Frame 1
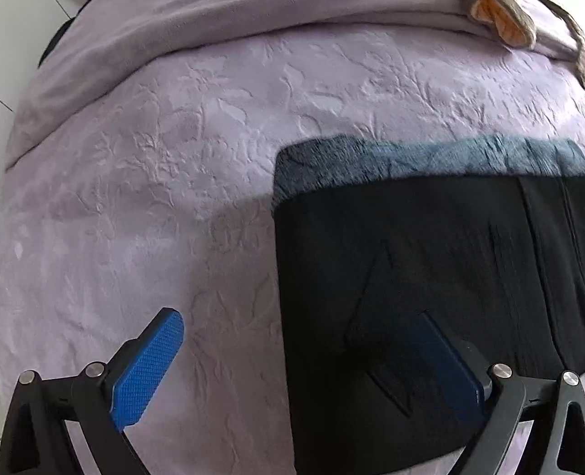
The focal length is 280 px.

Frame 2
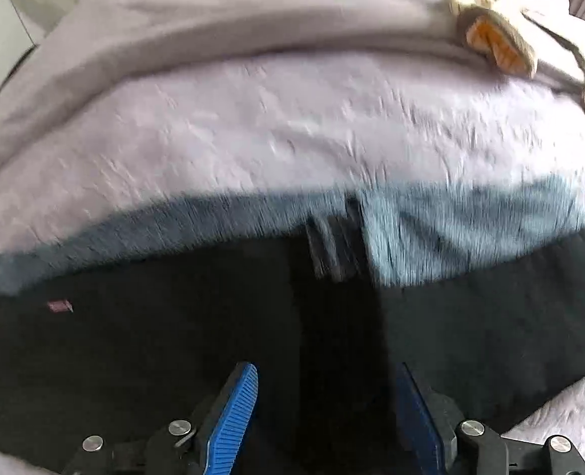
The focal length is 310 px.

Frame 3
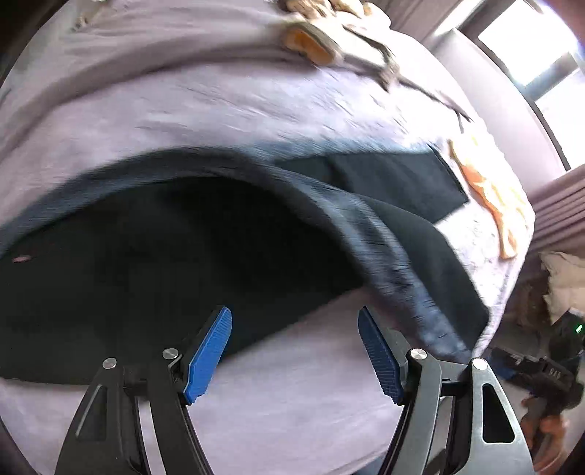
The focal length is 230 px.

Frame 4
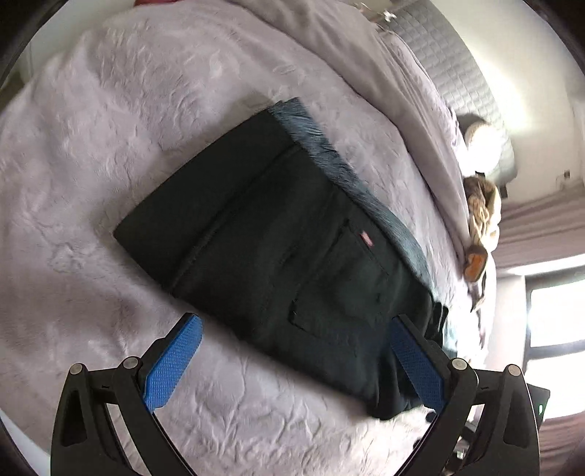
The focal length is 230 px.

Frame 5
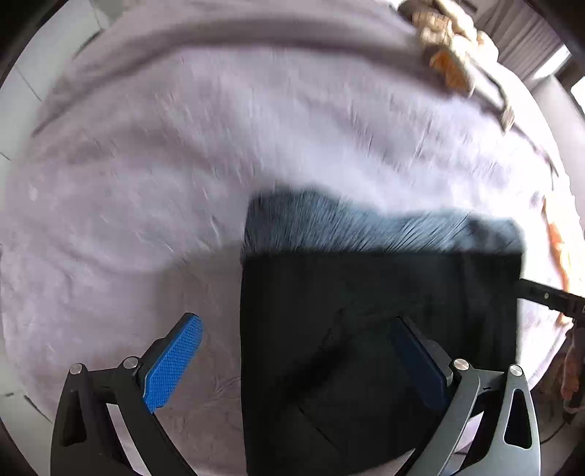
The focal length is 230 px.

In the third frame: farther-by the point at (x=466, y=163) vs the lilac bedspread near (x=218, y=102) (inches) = 6.1
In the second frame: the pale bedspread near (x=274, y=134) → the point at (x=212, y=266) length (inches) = 5.0
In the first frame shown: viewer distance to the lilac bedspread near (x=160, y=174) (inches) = 9.3
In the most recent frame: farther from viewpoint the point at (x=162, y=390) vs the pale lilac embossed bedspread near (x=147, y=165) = pale lilac embossed bedspread near (x=147, y=165)
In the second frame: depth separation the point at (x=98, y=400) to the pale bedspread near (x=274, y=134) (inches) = 3.7
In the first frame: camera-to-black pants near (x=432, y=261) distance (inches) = 5.6
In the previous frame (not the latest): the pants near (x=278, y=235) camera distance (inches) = 6.1
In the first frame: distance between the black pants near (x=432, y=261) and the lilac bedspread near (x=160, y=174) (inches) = 9.2
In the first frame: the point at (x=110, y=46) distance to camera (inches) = 10.2
